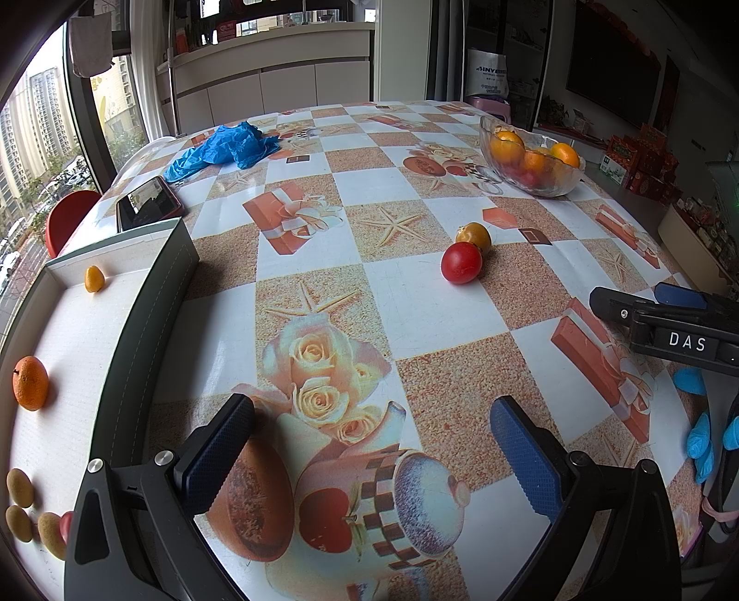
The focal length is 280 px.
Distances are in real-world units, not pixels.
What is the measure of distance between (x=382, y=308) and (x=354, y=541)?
109mm

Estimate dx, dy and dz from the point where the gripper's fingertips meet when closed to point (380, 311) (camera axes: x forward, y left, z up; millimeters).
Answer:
(14, -4, 37)

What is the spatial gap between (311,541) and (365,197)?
0.225 m

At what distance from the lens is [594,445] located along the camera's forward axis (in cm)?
9.7

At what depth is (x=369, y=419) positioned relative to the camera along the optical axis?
4.40 inches

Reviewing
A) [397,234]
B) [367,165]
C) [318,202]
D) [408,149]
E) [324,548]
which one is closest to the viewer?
[324,548]

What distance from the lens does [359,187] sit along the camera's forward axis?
0.225 m

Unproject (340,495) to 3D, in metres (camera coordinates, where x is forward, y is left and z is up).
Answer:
(0.092, 0.012, -0.068)

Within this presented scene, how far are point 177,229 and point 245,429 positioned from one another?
4.91 inches

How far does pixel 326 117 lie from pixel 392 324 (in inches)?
17.13

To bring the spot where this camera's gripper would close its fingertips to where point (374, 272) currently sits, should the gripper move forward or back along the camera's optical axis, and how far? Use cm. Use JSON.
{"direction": "forward", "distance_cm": 3.2}

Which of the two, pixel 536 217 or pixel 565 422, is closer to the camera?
pixel 565 422

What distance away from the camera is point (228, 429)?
84 mm

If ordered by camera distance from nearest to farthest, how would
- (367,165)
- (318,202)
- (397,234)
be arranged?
(397,234) < (318,202) < (367,165)

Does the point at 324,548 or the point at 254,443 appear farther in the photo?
the point at 254,443

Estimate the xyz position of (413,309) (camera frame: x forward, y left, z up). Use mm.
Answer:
(147, -21, 4)

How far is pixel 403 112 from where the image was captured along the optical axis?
42.1 cm

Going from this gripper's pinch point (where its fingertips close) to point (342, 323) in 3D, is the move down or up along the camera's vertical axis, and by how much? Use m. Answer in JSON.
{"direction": "up", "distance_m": 0.031}

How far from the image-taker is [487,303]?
0.149 m

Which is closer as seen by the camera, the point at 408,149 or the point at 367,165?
the point at 367,165

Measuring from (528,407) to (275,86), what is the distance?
1645 mm

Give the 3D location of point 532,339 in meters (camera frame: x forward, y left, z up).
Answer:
(0.135, -0.085, -0.012)

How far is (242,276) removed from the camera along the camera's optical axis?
0.523 feet

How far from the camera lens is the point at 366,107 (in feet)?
1.444

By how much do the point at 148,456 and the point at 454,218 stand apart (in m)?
0.244

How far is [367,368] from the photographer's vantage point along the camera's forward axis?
12.6cm

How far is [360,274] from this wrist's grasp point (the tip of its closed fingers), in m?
0.066
